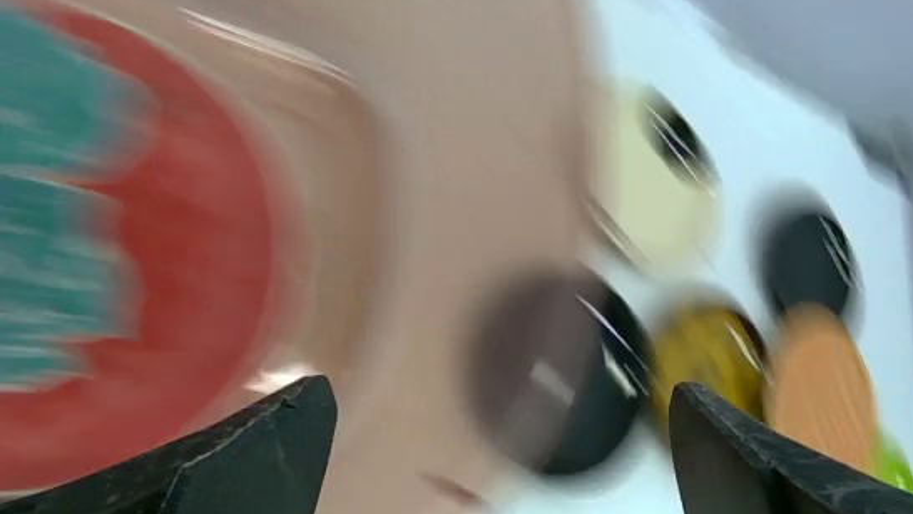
(1) The distance from the gripper fingertips to the red-and-teal plate at pixel (149, 298) is what, in centimetres? Just the number.
Solution: 24.5
